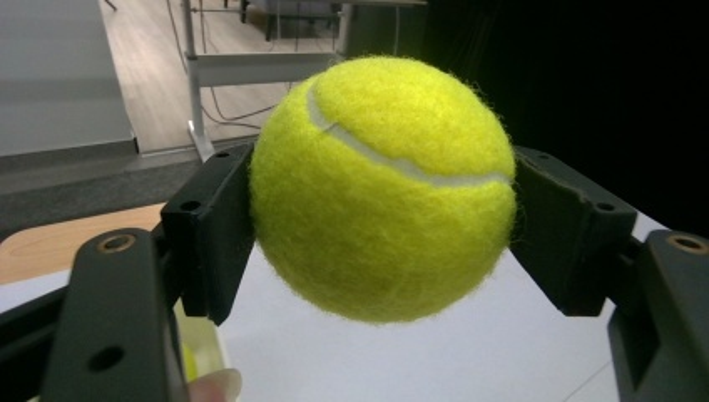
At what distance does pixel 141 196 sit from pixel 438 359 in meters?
1.423

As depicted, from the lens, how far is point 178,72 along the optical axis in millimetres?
2466

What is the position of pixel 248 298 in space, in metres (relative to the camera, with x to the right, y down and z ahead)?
(-0.094, 0.089, 0.326)

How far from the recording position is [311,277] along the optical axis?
0.086m

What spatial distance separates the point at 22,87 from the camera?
1.295 metres

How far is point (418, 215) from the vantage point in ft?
0.247

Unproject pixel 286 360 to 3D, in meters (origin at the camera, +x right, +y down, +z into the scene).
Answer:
(-0.052, 0.127, 0.286)

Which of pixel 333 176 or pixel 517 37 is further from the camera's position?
pixel 517 37

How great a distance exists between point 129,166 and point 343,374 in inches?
63.11

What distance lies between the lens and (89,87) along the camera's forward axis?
140.3cm

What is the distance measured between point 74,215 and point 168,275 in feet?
5.039

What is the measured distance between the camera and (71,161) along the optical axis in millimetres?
1492

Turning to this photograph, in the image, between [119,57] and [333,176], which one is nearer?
[333,176]

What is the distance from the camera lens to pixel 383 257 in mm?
77

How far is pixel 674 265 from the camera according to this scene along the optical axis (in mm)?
64

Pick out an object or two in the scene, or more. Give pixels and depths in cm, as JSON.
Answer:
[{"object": "yellow-green tennis ball", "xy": [385, 183], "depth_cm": 7.4}]

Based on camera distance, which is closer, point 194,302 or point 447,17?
point 194,302

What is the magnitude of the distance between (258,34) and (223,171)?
3.584 m
